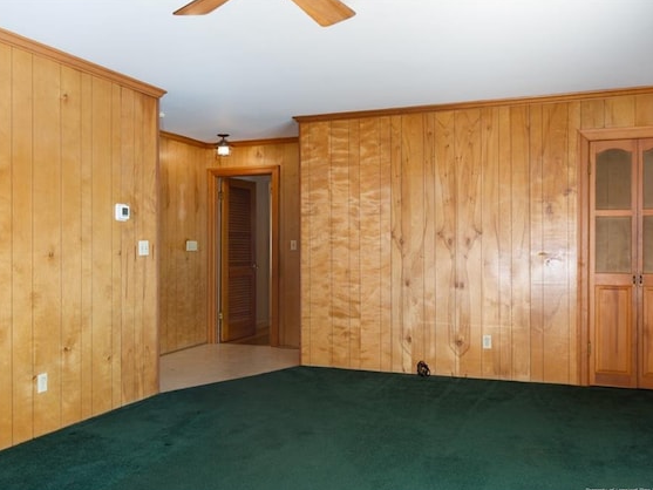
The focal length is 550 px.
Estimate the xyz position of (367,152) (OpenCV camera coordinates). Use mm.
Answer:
(405, -906, 5366)

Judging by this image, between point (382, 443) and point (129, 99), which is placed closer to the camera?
point (382, 443)

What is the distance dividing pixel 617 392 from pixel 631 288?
88cm

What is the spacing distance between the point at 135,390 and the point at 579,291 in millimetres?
3809

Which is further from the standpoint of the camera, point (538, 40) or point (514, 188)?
point (514, 188)

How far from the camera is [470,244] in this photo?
16.4 ft

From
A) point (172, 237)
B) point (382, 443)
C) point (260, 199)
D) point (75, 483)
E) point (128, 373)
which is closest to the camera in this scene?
point (75, 483)

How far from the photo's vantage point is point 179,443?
3421mm

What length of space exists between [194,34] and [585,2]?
7.41ft

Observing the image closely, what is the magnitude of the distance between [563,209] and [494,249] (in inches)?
26.7

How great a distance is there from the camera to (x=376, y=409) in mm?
4089

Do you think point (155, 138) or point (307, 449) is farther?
point (155, 138)

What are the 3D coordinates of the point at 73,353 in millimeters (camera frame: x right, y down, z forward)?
(-1761, 755, 3828)

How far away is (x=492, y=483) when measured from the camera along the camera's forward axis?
279 cm

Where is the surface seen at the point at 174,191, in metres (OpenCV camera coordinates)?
(-1.82, -0.64, 6.54)

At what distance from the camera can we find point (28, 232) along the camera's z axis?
351 centimetres

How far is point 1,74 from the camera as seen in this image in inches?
132

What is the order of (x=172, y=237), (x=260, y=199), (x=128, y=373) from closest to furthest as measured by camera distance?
(x=128, y=373), (x=172, y=237), (x=260, y=199)

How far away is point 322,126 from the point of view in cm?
553

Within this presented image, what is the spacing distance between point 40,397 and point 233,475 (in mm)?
1532

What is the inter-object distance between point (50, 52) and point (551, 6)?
10.2 feet

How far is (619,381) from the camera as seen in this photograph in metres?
4.62

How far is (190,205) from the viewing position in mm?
6815
